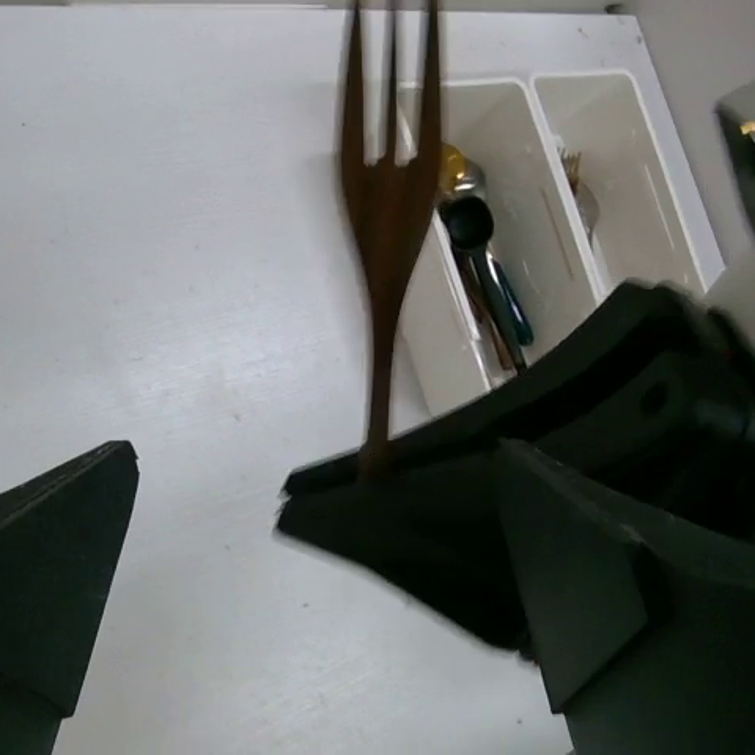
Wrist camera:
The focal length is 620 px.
the wood-brown fork seen at 390,227 L/R: right
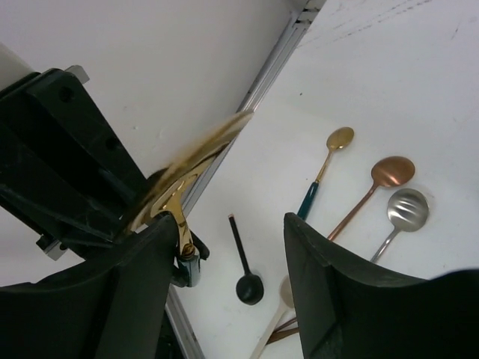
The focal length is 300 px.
the silver spoon seen at 408,209 L/R: right
